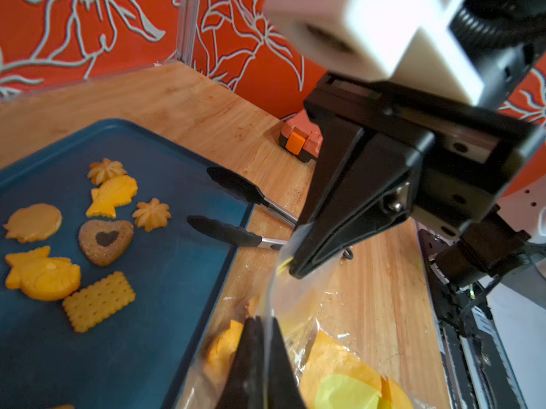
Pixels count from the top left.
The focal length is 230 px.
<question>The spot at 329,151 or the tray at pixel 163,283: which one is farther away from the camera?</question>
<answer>the tray at pixel 163,283</answer>
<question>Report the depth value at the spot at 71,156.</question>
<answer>297 mm</answer>
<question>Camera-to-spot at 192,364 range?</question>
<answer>209 mm</answer>
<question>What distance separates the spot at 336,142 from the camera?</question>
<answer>124 mm</answer>
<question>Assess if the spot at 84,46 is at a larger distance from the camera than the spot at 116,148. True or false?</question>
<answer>true</answer>
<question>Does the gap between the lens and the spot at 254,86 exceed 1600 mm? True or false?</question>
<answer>false</answer>
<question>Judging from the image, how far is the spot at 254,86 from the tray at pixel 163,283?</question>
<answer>610 mm</answer>
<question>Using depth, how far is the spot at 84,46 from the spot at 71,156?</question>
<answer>271 mm</answer>
